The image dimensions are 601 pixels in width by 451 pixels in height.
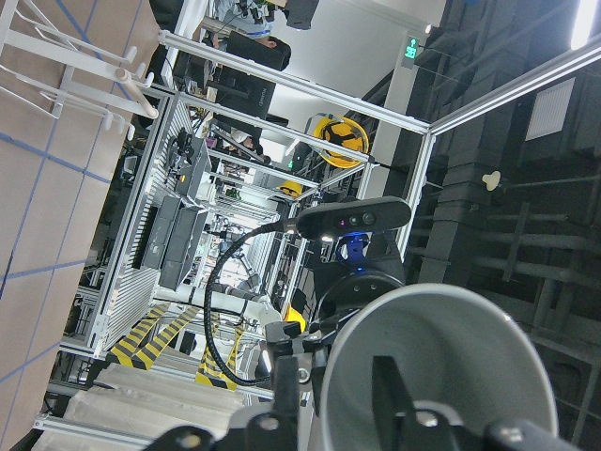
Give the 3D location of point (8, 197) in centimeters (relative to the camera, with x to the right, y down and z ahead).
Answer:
(-49.7, -5.0, 73.4)

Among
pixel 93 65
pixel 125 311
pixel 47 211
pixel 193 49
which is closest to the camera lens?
pixel 93 65

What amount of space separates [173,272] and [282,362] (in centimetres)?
197.5

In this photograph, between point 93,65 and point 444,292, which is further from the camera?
point 93,65

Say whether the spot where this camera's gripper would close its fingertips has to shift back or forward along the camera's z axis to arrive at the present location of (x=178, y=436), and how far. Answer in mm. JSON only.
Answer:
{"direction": "back", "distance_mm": 56}

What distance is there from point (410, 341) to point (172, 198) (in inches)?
75.80

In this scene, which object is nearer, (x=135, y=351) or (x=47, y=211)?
(x=47, y=211)

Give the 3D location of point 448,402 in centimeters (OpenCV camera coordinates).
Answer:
(7.0, 8.5, 21.0)

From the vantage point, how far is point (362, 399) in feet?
0.674

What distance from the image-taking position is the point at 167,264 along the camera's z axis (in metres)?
2.028

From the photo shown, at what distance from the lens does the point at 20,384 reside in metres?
1.029

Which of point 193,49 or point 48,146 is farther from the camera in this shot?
point 193,49

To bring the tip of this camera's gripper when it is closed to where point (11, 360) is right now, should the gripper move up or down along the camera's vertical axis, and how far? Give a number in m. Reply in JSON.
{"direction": "down", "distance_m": 0.230}

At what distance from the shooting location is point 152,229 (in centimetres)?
197.8

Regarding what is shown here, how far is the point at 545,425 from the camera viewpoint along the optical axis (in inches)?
6.27

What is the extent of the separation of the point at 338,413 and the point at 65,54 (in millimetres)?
607

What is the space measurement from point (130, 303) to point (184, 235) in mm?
482

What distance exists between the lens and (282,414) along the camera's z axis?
117mm

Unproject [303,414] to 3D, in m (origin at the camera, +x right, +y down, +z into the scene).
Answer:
(0.000, 0.097, 0.225)

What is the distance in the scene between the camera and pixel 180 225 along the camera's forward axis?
80.48 inches

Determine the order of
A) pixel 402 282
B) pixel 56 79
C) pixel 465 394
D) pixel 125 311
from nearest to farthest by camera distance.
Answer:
pixel 465 394 < pixel 402 282 < pixel 56 79 < pixel 125 311

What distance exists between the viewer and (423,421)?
11.1cm

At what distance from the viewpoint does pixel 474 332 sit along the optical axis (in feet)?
0.606

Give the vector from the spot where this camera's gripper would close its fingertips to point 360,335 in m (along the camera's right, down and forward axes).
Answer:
(0.015, -0.005, 0.050)

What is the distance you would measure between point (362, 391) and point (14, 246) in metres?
0.824

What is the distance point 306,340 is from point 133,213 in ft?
5.536

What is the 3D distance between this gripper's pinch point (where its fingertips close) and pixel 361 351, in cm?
5.5
